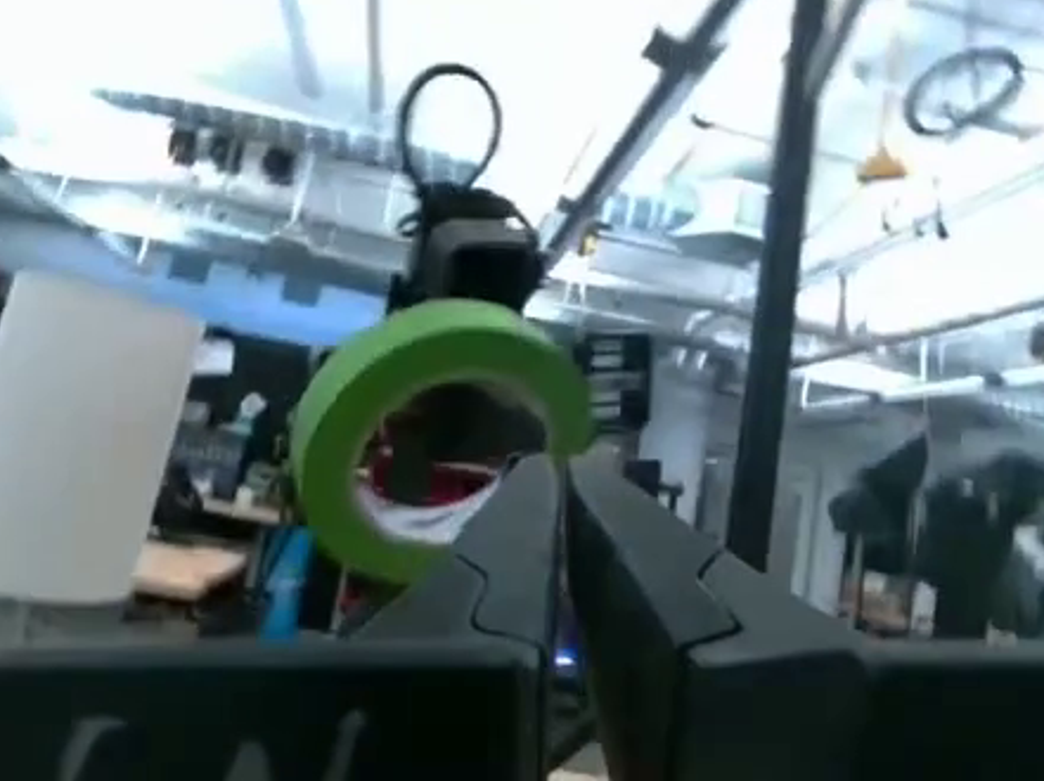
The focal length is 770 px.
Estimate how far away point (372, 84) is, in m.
3.707
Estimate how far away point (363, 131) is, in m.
3.958
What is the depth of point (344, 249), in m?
4.736
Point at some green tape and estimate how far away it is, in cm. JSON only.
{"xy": [448, 341], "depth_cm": 27.6}
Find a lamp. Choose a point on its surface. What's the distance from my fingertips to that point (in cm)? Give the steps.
Where the fingertips would meet: at (564, 497), depth ≈ 11.0 cm
Lamp: at (43, 517), depth ≈ 58.6 cm
Ahead = object depth − fingertip depth = 58.6 − 11.0 = 47.6 cm
Right of the fingertips ≈ -35.7 cm
Down from the fingertips ≈ 10.0 cm
Straight-line distance = √(ahead² + right² + down²) = √(47.6² + (-35.7)² + 10.0²) = 60.3 cm
